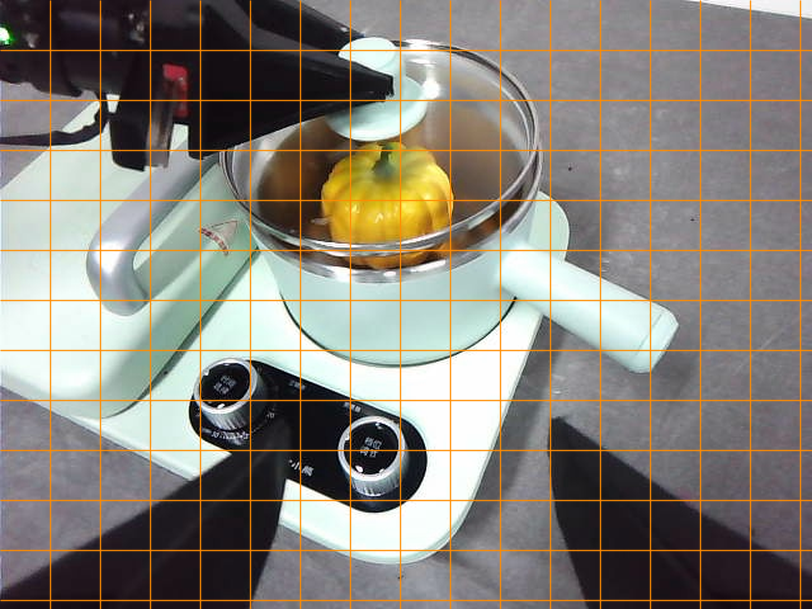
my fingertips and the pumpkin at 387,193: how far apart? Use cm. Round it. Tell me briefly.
The Euclidean distance from the gripper fingertips to the pumpkin at 387,193 is 22 cm.
